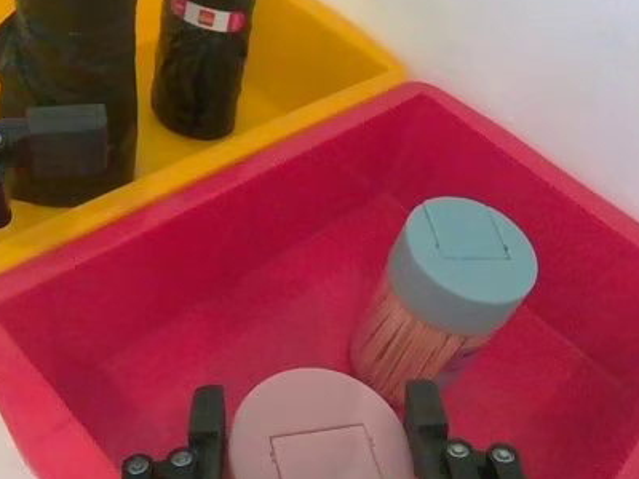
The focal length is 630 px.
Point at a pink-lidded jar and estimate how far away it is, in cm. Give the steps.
Pixel: (310, 470)
Endpoints: (229, 452), (408, 452)
Size in the image = 408 − 229 = 179 px
Physical size ≈ 4.2 cm
Distance = focal length × physical size ÷ size in the image = 630 × 4.2 ÷ 179 = 14.8 cm
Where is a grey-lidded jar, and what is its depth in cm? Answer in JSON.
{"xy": [454, 278], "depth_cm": 20.8}
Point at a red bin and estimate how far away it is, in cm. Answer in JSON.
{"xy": [96, 288], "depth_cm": 21.4}
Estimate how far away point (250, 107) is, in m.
0.368
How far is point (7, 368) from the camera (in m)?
0.175
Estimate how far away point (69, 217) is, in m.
0.209
